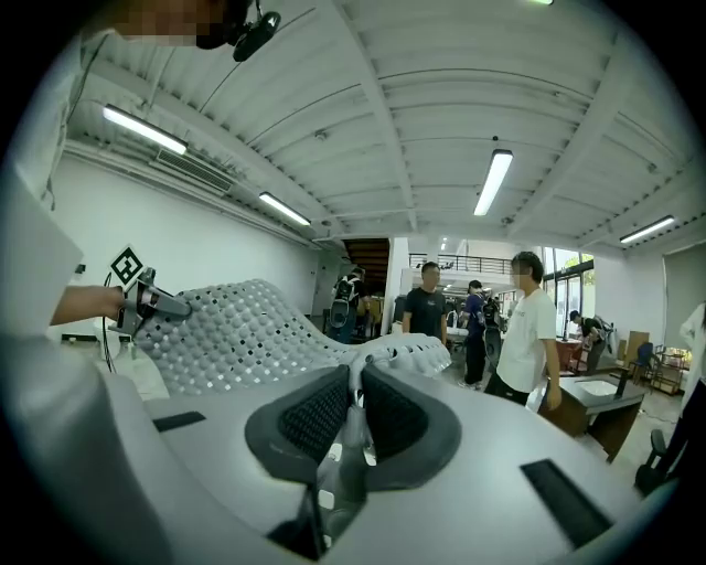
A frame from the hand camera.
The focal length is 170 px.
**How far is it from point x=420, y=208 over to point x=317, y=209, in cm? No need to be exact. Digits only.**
192

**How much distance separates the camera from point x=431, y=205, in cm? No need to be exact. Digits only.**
269

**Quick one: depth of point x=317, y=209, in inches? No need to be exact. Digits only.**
121

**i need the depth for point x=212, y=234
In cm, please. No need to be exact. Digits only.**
259

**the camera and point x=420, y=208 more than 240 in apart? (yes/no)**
no

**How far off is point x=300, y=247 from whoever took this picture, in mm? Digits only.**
4885

